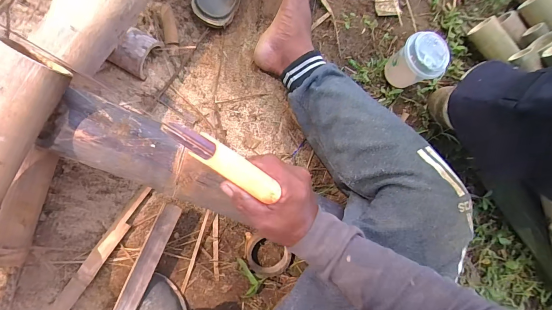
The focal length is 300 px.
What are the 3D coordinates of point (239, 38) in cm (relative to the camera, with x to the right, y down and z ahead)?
(-7.4, -23.8, 61.7)

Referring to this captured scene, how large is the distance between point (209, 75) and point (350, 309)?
476 mm

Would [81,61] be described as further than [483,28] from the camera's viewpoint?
No

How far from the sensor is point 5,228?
454 mm

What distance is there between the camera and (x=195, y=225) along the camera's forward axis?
0.582 metres

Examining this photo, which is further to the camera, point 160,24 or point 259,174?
point 160,24

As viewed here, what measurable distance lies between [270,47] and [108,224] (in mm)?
447

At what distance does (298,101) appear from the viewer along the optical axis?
1.807 feet

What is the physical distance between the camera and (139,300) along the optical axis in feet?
1.699

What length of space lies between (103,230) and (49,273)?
0.112 m

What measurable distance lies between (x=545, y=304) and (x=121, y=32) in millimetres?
1013

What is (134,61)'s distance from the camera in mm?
539

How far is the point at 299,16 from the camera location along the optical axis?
0.552 meters

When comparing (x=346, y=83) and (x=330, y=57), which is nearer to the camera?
(x=346, y=83)

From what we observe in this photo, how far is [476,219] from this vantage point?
2.168ft

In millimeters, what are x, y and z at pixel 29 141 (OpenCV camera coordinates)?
(-294, -16, 359)

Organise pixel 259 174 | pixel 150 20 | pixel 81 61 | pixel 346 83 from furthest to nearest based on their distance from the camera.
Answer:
1. pixel 150 20
2. pixel 346 83
3. pixel 81 61
4. pixel 259 174

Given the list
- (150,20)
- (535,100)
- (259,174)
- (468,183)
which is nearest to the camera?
(259,174)

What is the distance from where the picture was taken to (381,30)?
2.130ft

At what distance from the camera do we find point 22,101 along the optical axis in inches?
12.99

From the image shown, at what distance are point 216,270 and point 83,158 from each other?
0.316 metres

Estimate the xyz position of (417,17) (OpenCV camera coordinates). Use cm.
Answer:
(32.0, -31.1, 68.2)

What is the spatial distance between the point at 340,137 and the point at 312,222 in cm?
20.3
